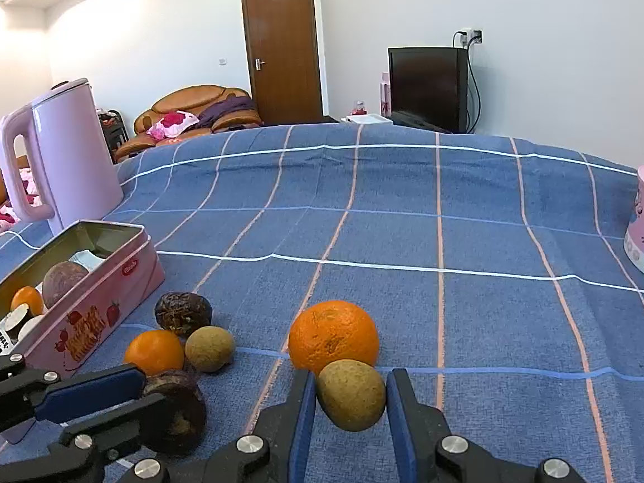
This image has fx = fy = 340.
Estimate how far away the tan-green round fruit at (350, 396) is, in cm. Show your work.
Real size ≈ 2.6 cm
Edges: (350, 359), (350, 432)
Size in pixels = 432 - 359 = 73 px
Depth = focal length * real size / size in pixels = 340 * 2.6 / 73 = 12.1 cm
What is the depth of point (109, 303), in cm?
20.9
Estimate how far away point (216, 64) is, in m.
3.216
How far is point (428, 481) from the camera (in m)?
0.069
